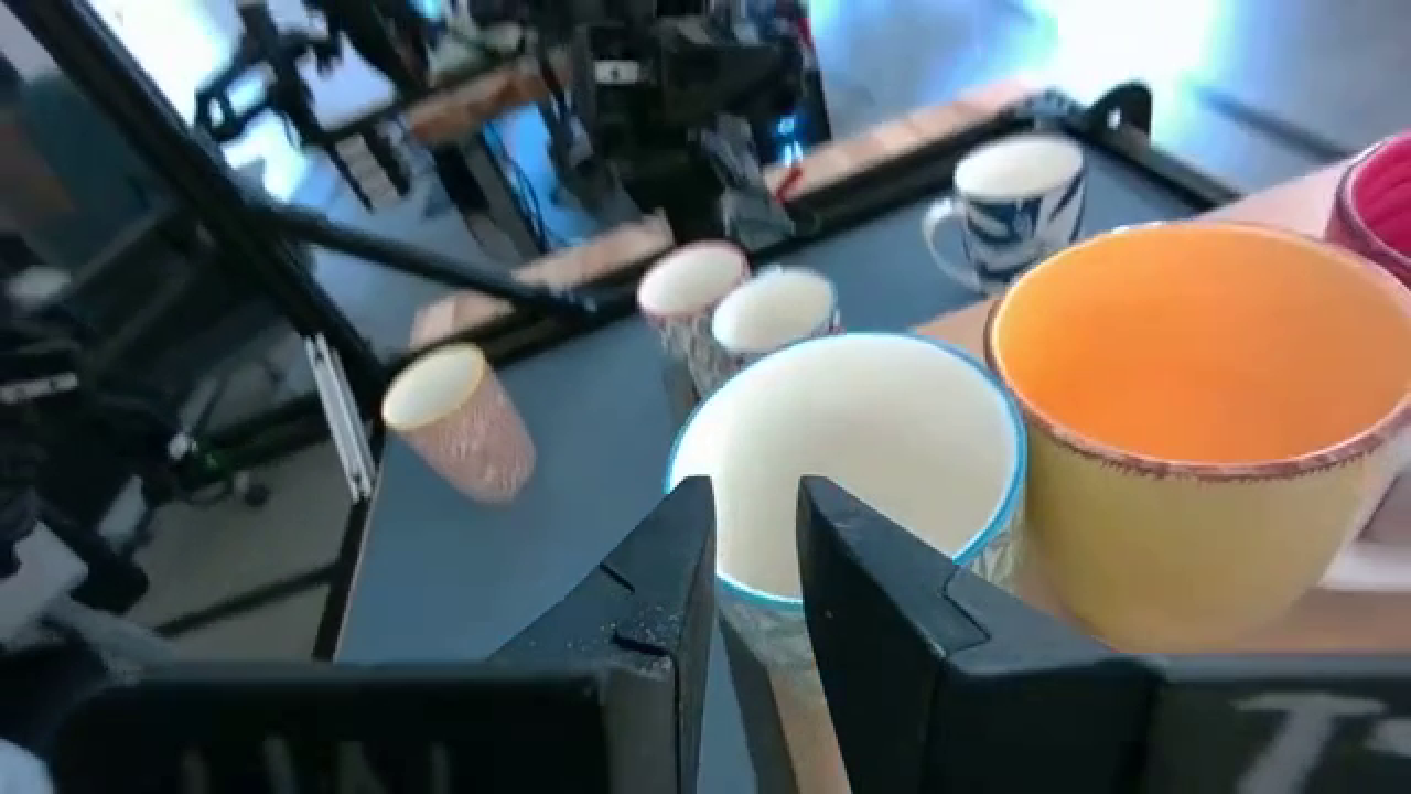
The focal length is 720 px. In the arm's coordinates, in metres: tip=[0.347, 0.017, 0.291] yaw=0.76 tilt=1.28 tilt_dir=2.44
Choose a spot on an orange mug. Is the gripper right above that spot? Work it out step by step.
Orange mug: at (1198, 342)
Where the gripper would land: below the picture
Error right in the picture ≈ 0.111 m
Error up in the picture ≈ 0.095 m
Picture right, in the arm's axes = (cos(yaw), sin(yaw)) = (cos(0.76), sin(0.76)) = (0.725, 0.689)
Picture up, in the arm's axes = (-sin(yaw), cos(yaw)) = (-0.689, 0.725)
Move = error right × picture right + error up × picture up = 0.111 × (0.725, 0.689) + 0.095 × (-0.689, 0.725) = (0.015, 0.145) m
Goal = tip + move = (0.347, 0.017) + (0.015, 0.145) = (0.362, 0.162) m
Distance to move = √(0.015² + 0.145²) = 0.146 m
Lined up (within 0.02 m)? 0.146 ≥ 0.02, so no
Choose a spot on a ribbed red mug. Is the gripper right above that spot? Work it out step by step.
Ribbed red mug: at (1370, 221)
Where the gripper would land: below the picture
Error right in the picture ≈ 0.157 m
Error up in the picture ≈ 0.104 m
Picture right, in the arm's axes = (cos(yaw), sin(yaw)) = (cos(0.76), sin(0.76)) = (0.725, 0.689)
Picture up, in the arm's axes = (-sin(yaw), cos(yaw)) = (-0.689, 0.725)
Move = error right × picture right + error up × picture up = 0.157 × (0.725, 0.689) + 0.104 × (-0.689, 0.725) = (0.042, 0.184) m
Goal = tip + move = (0.347, 0.017) + (0.042, 0.184) = (0.389, 0.201) m
Distance to move = √(0.042² + 0.184²) = 0.189 m
Lined up (within 0.02 m)? 0.189 ≥ 0.02, so no
